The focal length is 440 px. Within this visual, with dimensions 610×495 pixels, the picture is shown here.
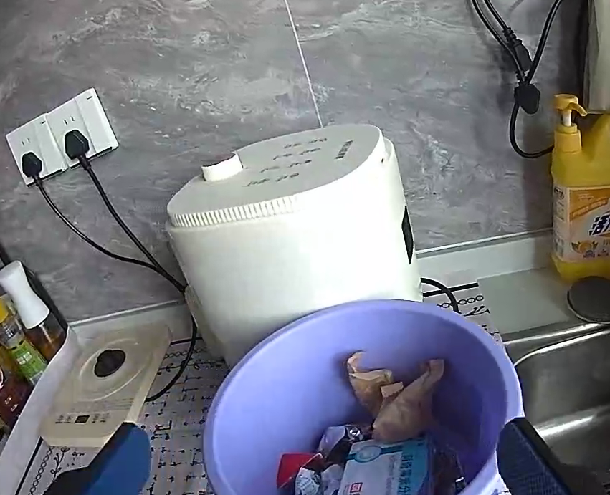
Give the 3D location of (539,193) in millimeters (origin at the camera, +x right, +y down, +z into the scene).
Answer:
(308, -78, 523)

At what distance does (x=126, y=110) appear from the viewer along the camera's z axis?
51.3cm

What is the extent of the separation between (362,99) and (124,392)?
0.475m

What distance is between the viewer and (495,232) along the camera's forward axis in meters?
0.558

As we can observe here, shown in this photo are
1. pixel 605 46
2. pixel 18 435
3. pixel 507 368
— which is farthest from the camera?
pixel 18 435

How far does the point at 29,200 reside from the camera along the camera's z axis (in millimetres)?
580

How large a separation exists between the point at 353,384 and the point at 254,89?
351 millimetres

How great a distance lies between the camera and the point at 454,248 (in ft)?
1.876

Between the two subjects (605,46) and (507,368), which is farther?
(605,46)

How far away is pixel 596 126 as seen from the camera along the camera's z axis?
1.368 ft

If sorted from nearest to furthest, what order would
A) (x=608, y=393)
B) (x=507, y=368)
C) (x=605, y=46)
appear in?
(x=507, y=368) < (x=605, y=46) < (x=608, y=393)

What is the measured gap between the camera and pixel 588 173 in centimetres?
42.3

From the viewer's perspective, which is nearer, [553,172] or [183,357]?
[553,172]

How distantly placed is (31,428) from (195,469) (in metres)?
0.312

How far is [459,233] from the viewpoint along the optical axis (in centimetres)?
56.3

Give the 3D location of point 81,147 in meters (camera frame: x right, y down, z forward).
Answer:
(-0.292, -0.138, 0.516)

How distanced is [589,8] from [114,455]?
569mm

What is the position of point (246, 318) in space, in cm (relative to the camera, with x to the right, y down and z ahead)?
(-4.9, 5.9, 36.5)

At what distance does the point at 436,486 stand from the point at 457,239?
0.374 m

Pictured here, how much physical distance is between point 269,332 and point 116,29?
41.1cm

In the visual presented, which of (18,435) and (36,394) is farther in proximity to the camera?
(36,394)

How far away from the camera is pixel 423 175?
0.530m

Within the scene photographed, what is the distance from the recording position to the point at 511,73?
0.455m
